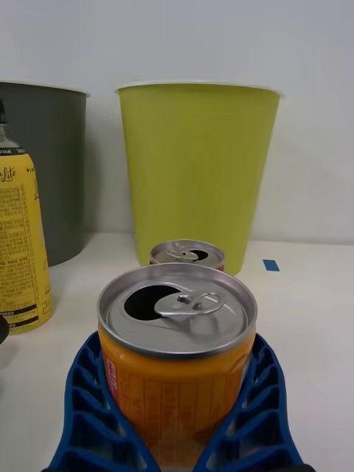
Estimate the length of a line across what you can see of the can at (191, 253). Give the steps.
Real span ≈ 5.1 cm
Edge pixels: (152, 249), (223, 257)
Span in pixels = √((223 − 152)² + (257 − 249)²) = 71 px
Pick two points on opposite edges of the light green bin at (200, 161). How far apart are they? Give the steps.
Real span ≈ 16.4 cm
Edge pixels: (128, 168), (259, 182)
Span in pixels = √((259 − 128)² + (182 − 168)²) = 132 px
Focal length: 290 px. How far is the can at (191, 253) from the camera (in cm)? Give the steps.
Distance = focal length × real span ÷ span in pixels = 290 × 5.1 ÷ 71 = 20.8 cm
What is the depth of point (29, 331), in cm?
27.7
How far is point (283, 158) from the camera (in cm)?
47.0
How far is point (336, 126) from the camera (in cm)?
44.5
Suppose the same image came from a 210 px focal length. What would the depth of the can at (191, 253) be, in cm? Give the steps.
Distance = focal length × real span ÷ span in pixels = 210 × 5.1 ÷ 71 = 15.1 cm
